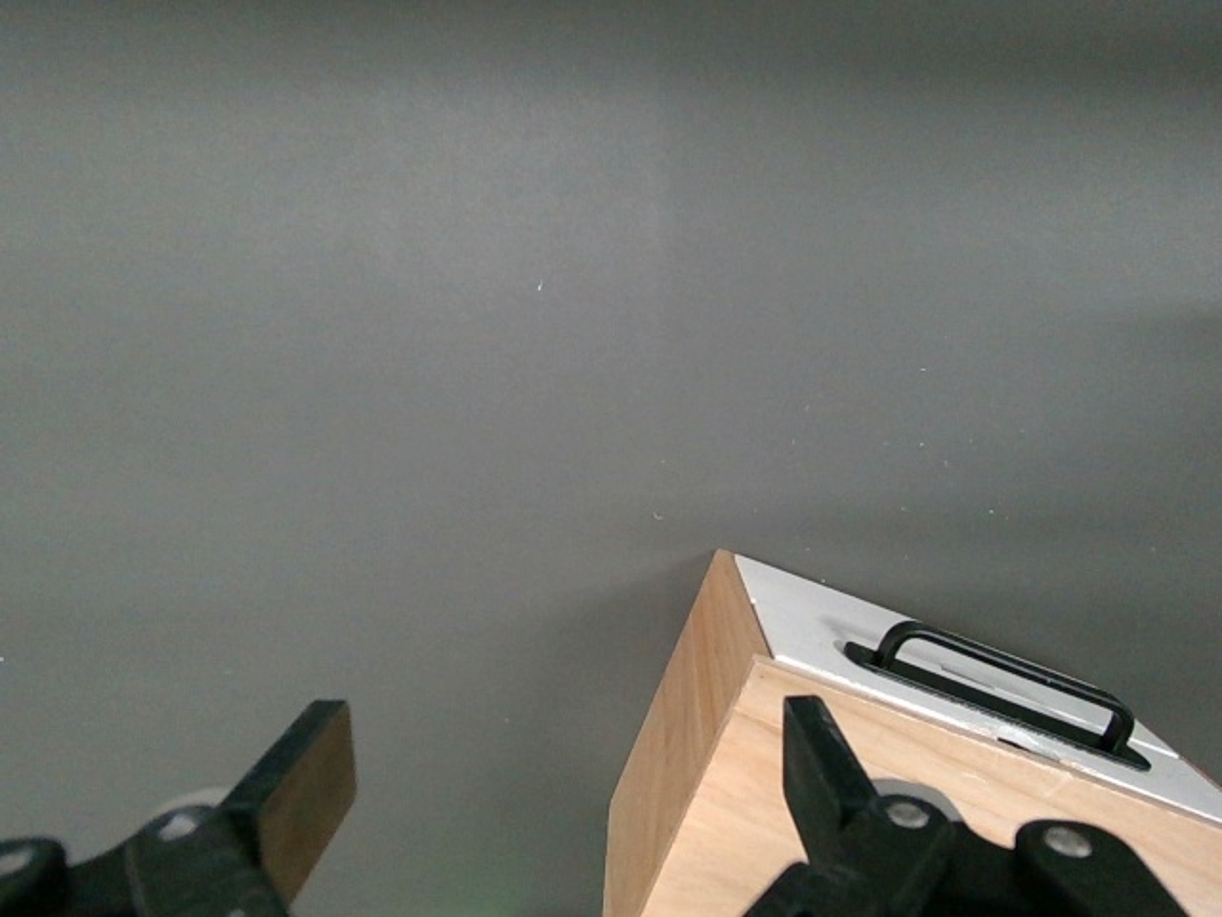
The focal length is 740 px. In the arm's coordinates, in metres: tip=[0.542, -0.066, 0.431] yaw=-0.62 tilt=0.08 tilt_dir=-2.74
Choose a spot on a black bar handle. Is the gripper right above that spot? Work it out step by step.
Black bar handle: at (1114, 740)
Going straight down, the gripper lands at: (628, 457)
Error right in the image ≈ 0.297 m
Error up in the image ≈ -0.151 m
Image right, in the arm's axes = (cos(yaw), sin(yaw)) = (cos(-0.62), sin(-0.62)) = (0.814, -0.581)
Image up, in the arm's axes = (-sin(yaw), cos(yaw)) = (0.581, 0.814)
Move = error right × image right + error up × image up = 0.297 × (0.814, -0.581) + (-0.151) × (0.581, 0.814) = (0.154, -0.295) m
New position = tip + move = (0.542, -0.066) + (0.154, -0.295) = (0.696, -0.361) m
Length of the move = √(0.154² + (-0.295)²) = 0.333 m
Lined up (within 0.02 m)? 0.333 ≥ 0.02, so no
